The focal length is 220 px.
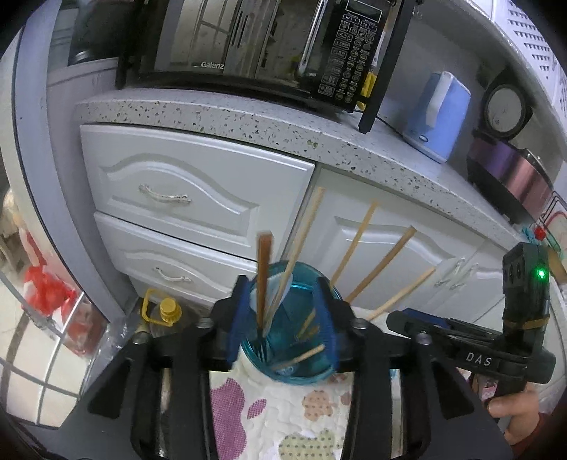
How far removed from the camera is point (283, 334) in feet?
0.75

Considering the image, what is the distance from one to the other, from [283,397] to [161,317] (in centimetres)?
36.9

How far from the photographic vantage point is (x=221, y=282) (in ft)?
1.49

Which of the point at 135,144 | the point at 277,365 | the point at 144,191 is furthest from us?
the point at 144,191

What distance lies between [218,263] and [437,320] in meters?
0.38

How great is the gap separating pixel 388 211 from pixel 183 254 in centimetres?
39.4

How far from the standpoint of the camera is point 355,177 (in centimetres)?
30.1

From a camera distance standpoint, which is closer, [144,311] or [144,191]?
[144,191]

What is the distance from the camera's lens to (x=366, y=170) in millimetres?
273

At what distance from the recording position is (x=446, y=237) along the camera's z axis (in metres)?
0.35

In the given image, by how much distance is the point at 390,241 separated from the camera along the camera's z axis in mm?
374

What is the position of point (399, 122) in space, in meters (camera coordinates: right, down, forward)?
(0.405, -0.370, 0.594)

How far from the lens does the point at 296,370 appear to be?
0.18m

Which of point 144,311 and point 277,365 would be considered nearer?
point 277,365

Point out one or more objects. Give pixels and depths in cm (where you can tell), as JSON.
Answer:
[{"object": "patterned cloth", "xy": [283, 418], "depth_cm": 20.9}, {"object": "clear blue cup", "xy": [288, 355]}, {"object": "oil bottle", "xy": [165, 315], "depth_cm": 43.6}, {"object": "speckled counter", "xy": [247, 116], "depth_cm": 24.6}, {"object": "blue kettle", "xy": [438, 116], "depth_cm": 38.1}, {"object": "brown-handled fork", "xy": [264, 279]}]

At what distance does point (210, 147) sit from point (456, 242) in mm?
497

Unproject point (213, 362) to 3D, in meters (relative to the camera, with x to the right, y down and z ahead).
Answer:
(-0.025, 0.048, 0.068)

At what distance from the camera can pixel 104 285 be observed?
0.50 m
